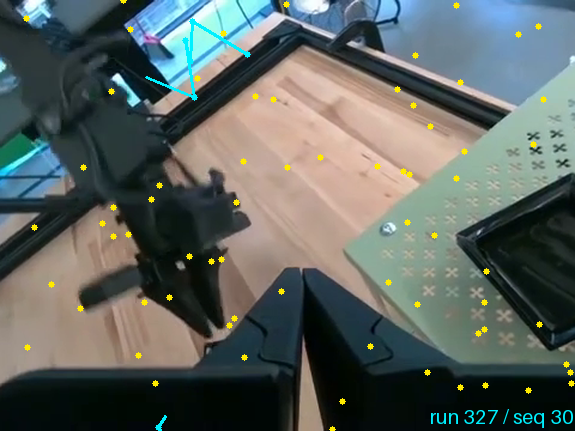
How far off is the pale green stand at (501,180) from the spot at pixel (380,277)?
0.090 metres
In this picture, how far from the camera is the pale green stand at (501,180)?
0.230 metres
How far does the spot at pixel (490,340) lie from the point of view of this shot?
0.185 metres
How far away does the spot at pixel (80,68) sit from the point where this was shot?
0.331 metres
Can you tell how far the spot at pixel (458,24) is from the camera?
1.979 metres
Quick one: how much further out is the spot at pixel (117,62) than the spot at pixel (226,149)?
0.378 metres
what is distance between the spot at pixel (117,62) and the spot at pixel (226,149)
0.596 metres
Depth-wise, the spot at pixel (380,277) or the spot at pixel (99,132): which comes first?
The spot at pixel (380,277)
